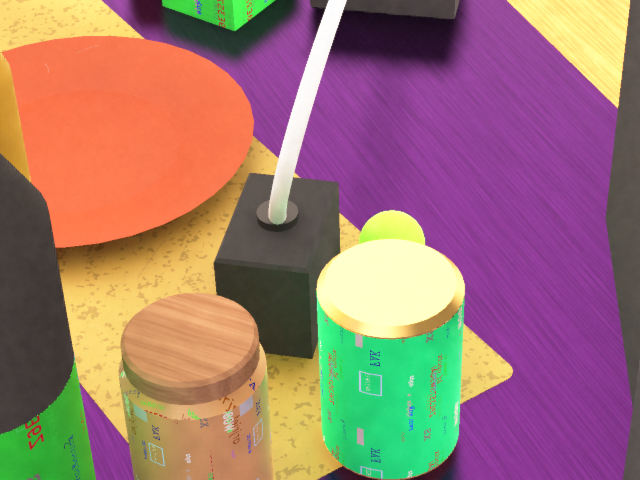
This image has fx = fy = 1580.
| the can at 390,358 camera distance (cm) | 77.0 |
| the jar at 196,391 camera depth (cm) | 71.6 |
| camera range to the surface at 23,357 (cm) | 63.7 |
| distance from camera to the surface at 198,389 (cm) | 71.6 |
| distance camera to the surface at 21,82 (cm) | 111.3 |
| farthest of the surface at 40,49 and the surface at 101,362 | surface at 40,49 |
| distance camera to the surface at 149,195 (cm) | 101.3 |
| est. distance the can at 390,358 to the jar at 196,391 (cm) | 10.6 |
